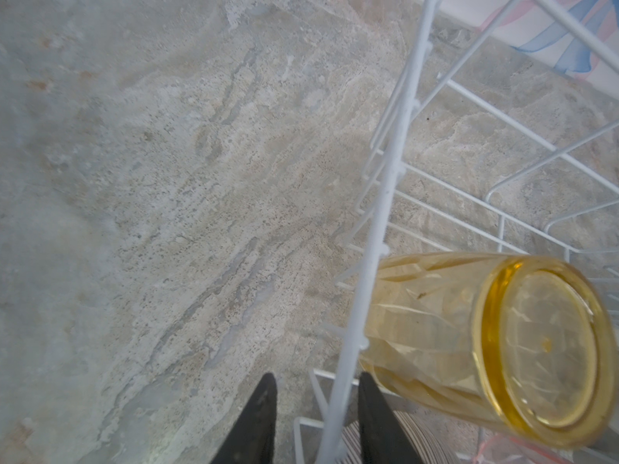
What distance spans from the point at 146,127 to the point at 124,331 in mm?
121

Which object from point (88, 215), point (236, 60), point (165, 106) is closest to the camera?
point (88, 215)

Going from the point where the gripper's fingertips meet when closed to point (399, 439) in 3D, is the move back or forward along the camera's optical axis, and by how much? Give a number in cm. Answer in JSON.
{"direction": "back", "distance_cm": 3.0}

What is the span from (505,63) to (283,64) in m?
0.270

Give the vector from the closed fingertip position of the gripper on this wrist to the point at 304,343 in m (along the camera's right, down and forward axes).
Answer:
(-0.005, 0.019, 0.085)

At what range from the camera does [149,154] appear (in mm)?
175

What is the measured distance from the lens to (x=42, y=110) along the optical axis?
163 millimetres

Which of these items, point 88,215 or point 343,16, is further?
point 343,16

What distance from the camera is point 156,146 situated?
0.581ft

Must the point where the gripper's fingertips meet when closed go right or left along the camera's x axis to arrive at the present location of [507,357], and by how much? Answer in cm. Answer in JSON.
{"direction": "right", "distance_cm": 6.7}

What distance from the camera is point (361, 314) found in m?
0.074

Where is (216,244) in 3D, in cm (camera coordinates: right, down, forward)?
(-6.2, 0.8, 17.5)

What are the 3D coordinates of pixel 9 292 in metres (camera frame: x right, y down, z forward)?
(-0.159, 0.030, 0.143)

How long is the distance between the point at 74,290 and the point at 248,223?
102mm

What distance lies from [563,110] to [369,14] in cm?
27.0

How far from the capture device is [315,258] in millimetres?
192

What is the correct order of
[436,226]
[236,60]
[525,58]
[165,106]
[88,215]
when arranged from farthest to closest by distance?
1. [525,58]
2. [436,226]
3. [236,60]
4. [165,106]
5. [88,215]

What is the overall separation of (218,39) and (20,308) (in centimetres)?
20.5

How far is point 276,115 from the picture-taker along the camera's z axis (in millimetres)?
206

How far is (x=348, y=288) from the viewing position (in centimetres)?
19.3

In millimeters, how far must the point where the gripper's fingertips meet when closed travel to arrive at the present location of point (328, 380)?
96

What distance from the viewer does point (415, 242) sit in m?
0.219

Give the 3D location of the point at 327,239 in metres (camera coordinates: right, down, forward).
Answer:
(0.014, 0.006, 0.197)

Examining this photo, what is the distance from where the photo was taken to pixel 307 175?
0.666 feet

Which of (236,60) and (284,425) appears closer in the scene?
(284,425)

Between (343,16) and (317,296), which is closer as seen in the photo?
(317,296)

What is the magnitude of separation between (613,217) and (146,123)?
496mm
